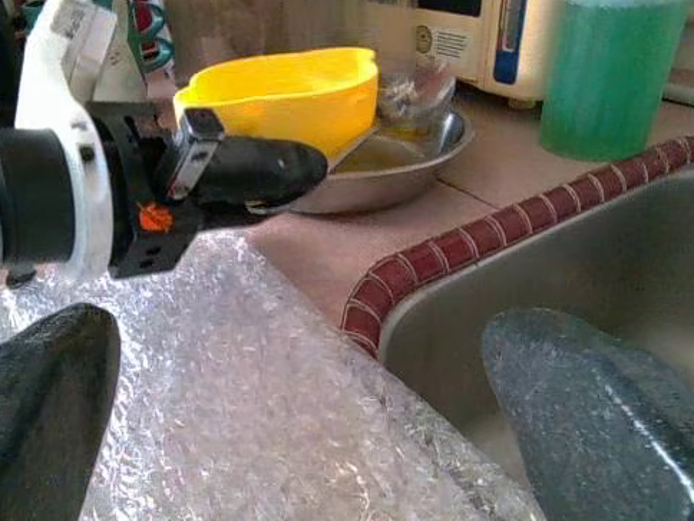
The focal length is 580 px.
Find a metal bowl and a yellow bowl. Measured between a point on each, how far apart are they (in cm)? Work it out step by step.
Metal bowl: pixel (392, 181), depth ≈ 29.2 cm
Yellow bowl: pixel (313, 98), depth ≈ 27.2 cm
Offset in the image plane ≈ 5.5 cm
Depth offset = 29.2 - 27.2 = 2.0 cm
Total distance = √(offset in the image plane² + depth offset²) = √(5.5² + 2.0²) = 5.9 cm
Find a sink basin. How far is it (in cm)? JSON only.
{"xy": [634, 266], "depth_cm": 35.5}
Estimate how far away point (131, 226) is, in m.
0.194
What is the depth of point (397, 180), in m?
0.292
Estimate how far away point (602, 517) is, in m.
0.069
